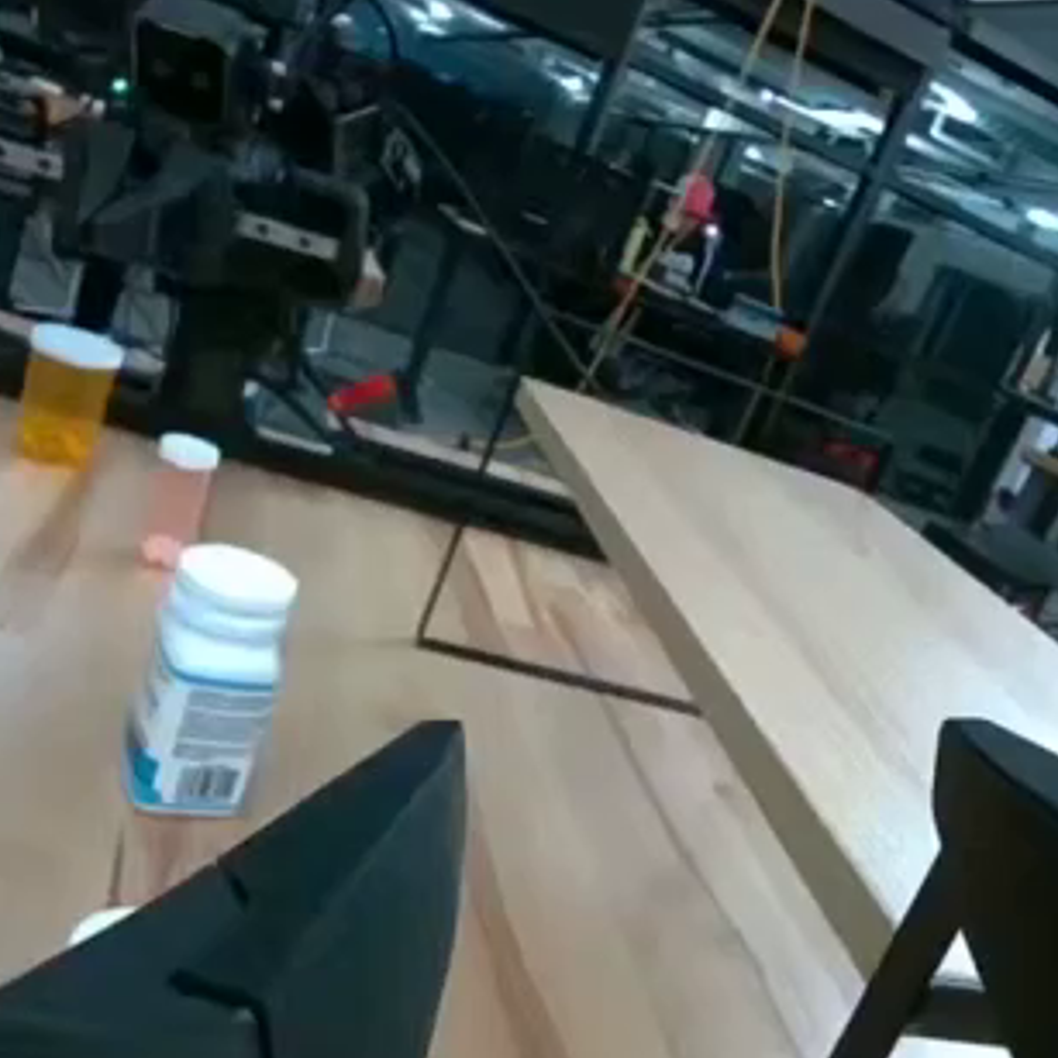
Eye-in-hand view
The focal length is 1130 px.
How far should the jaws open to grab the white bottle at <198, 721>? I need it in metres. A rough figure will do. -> 0.04 metres
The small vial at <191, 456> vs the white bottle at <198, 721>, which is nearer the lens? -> The white bottle
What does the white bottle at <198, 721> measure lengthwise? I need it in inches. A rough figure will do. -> 4 inches
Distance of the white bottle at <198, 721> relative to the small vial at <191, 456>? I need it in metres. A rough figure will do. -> 0.21 metres
